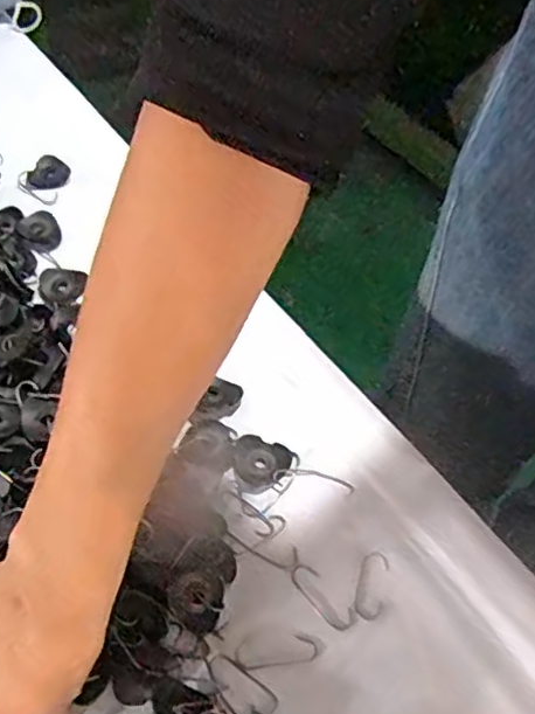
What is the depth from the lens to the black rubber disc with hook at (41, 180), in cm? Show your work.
Opposite edges: (58, 158), (31, 197)
Physical span across the view ≈ 4.0 cm
Apparent span = √((58 − 31)² + (197 − 158)²) = 47 px
Focal length ≈ 720 px
Depth = focal length × physical span / apparent span = 720 × 4.0 / 47 = 61.3 cm
